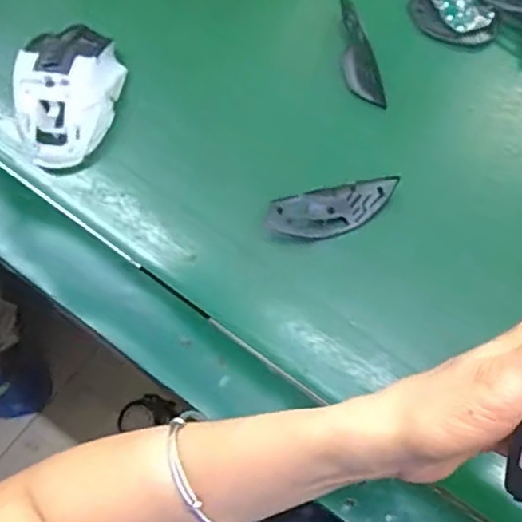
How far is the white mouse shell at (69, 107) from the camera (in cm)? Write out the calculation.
Endpoints: (72, 25), (72, 171)
True size ≈ 10.9 cm
Size in pixels = 171 - 25 = 146 px
Focal length ≈ 620 px
Depth = focal length · true size / size in pixels = 620 · 10.9 / 146 = 46.3 cm
